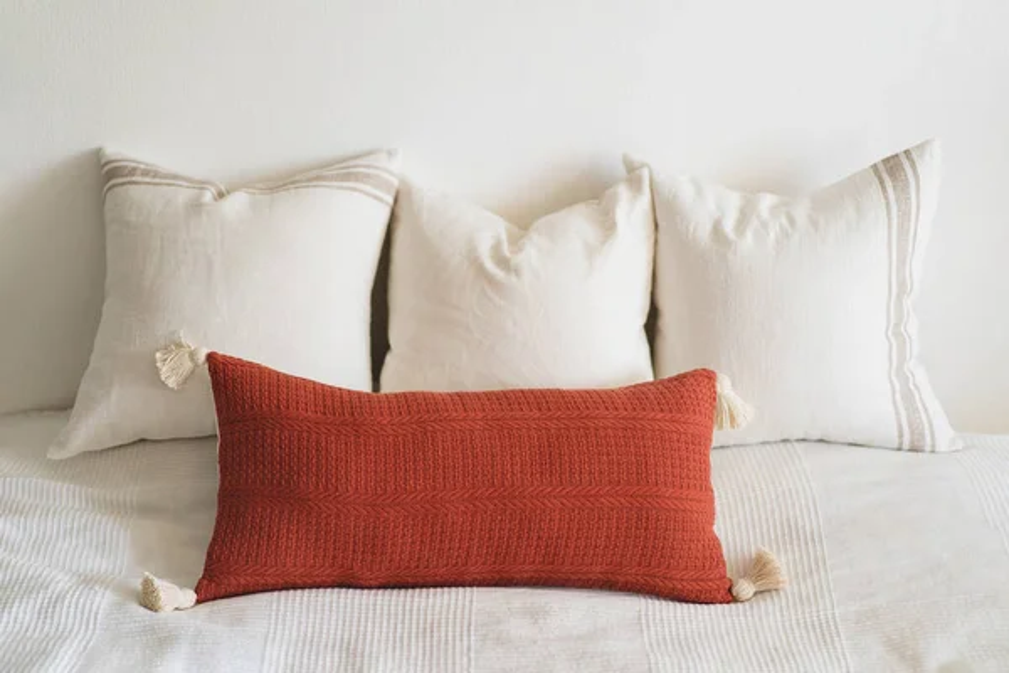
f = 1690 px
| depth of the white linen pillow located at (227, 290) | 274 centimetres |
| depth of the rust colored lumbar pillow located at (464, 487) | 252 centimetres |
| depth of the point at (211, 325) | 274 centimetres |
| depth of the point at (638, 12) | 288 centimetres |
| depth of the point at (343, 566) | 250 centimetres |
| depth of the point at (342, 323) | 281 centimetres |
